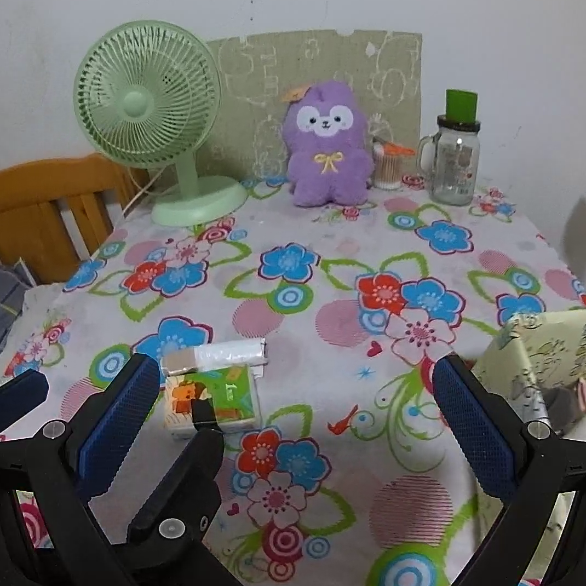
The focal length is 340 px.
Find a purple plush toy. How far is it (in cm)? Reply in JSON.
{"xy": [323, 128], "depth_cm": 50.1}
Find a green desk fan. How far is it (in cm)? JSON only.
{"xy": [147, 93], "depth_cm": 35.6}
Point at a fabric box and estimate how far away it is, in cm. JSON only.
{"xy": [545, 350], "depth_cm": 18.1}
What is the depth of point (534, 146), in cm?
56.1
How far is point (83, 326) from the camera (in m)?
0.338
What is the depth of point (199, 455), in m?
0.088
